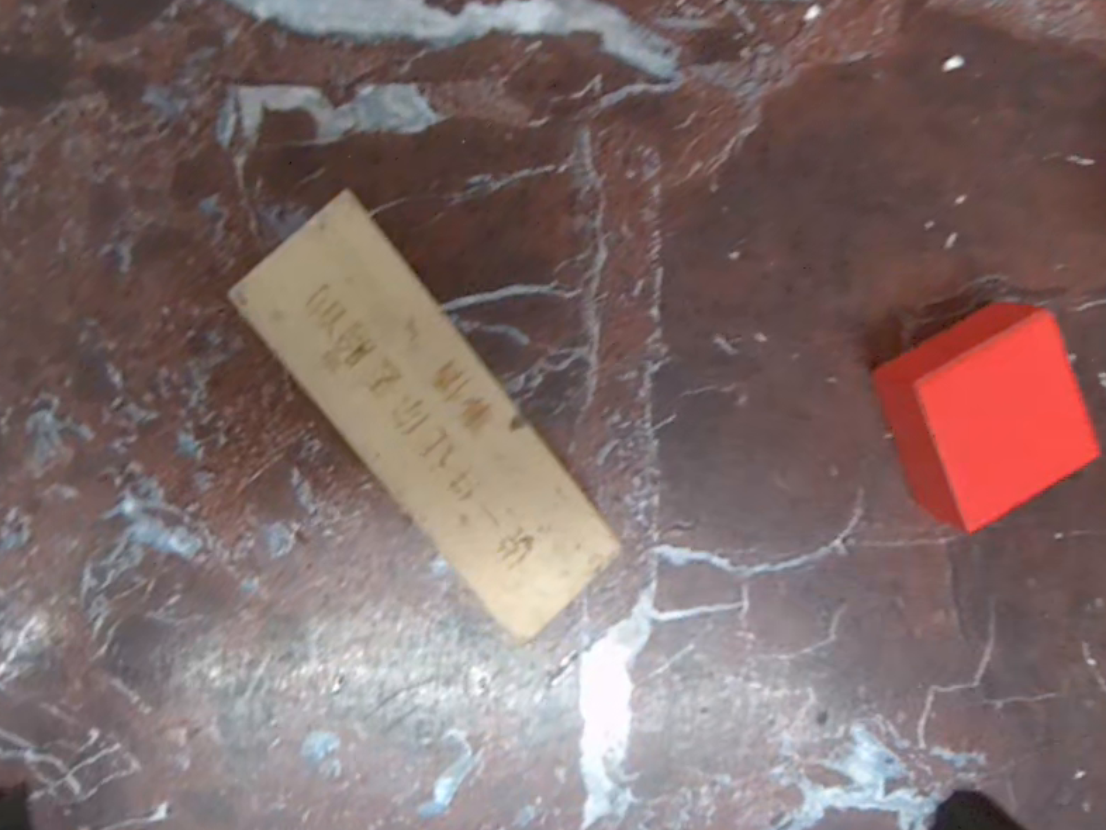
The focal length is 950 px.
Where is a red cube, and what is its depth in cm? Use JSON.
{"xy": [985, 418], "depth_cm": 17.5}
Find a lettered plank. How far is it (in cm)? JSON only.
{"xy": [422, 418], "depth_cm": 15.8}
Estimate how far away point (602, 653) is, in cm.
18.2
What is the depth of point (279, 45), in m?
0.162
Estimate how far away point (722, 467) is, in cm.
18.4
